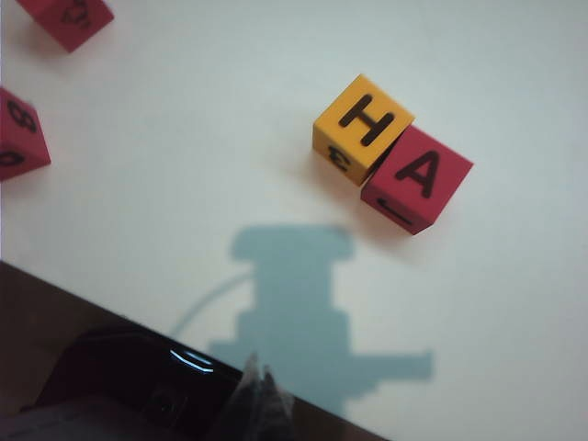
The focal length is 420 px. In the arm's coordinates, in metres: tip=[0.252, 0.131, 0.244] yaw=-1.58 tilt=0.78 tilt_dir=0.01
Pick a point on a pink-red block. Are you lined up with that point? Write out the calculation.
Pink-red block: at (72, 20)
Going straight down, the gripper lands at: (293, 337)
Offset right in the picture ~ -0.180 m
Offset up in the picture ~ 0.238 m
Picture right, in the arm's axes = (cos(yaw), sin(yaw)) = (cos(-1.58), sin(-1.58)) = (-0.009, -1.000)
Picture up, in the arm's axes = (-sin(yaw), cos(yaw)) = (1.000, -0.009)
Move = offset right * picture right + offset up * picture up = -0.180 * (-0.009, -1.000) + 0.238 * (1.000, -0.009) = (0.240, 0.178) m
Target = tip + move = (0.252, 0.131) + (0.240, 0.178) = (0.492, 0.309) m
Distance to move = sqrt(0.240**2 + 0.178**2) = 0.299 m
Lined up (within 0.02 m)? 0.299 >= 0.02, so no
